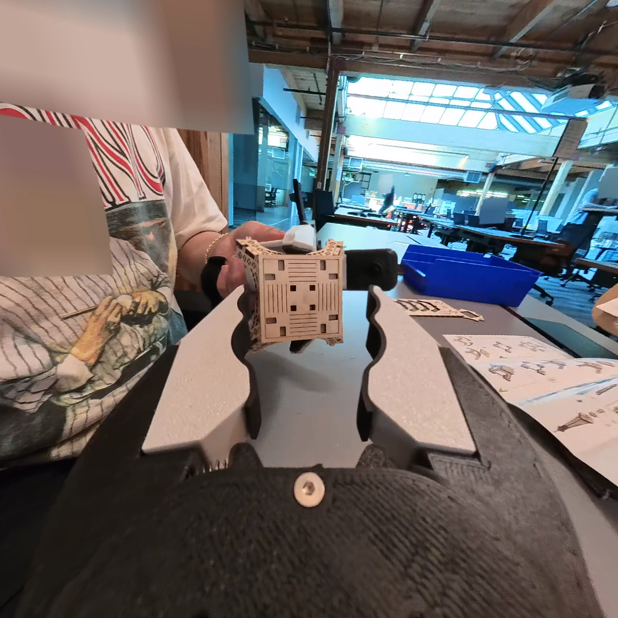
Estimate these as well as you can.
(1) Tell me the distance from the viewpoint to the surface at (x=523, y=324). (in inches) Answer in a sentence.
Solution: Relative to the camera, the surface at (x=523, y=324) sits at a depth of 23.4 in.
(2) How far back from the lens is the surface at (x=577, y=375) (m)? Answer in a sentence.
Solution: The distance between the lens and the surface at (x=577, y=375) is 0.333 m.
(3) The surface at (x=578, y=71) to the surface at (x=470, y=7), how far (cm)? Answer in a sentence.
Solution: The surface at (x=470, y=7) lies at a distance from the surface at (x=578, y=71) of about 190.6 cm.
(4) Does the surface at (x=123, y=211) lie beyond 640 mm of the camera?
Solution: No.
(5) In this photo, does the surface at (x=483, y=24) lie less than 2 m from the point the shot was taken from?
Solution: No.
